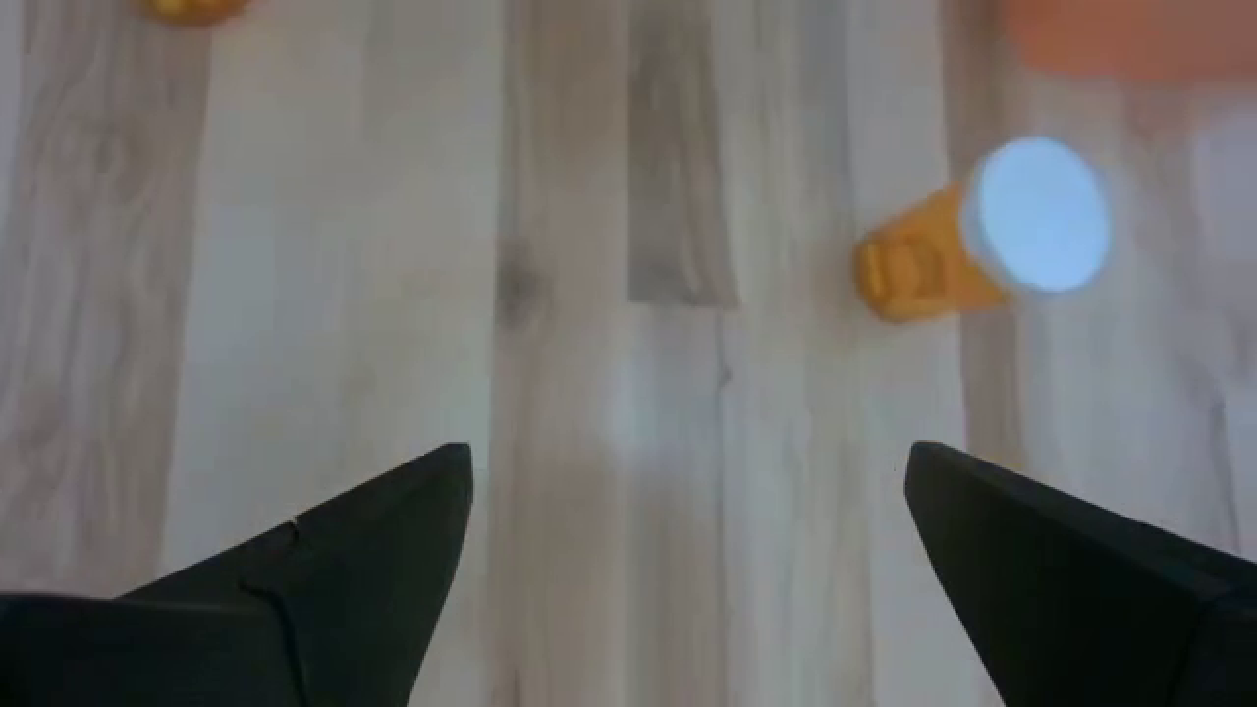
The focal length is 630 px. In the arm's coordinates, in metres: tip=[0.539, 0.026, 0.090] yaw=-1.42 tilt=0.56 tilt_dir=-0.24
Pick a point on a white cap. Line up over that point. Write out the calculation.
White cap: at (1036, 217)
Where the gripper would land: (592, 459)
Gap right in the picture ≈ 0.113 m
Gap up in the picture ≈ 0.068 m
Picture right, in the arm's axes = (cos(yaw), sin(yaw)) = (cos(-1.42), sin(-1.42)) = (0.150, -0.989)
Picture up, in the arm's axes = (-sin(yaw), cos(yaw)) = (0.989, 0.150)
Move = gap right × picture right + gap up × picture up = 0.113 × (0.150, -0.989) + 0.068 × (0.989, 0.150) = (0.084, -0.102) m
Target = tip + move = (0.539, 0.026) + (0.084, -0.102) = (0.623, -0.076) m
Distance to move = √(0.084² + (-0.102)²) = 0.132 m
Lined up to begin with (within 0.02 m)? 0.132 ≥ 0.02, so no
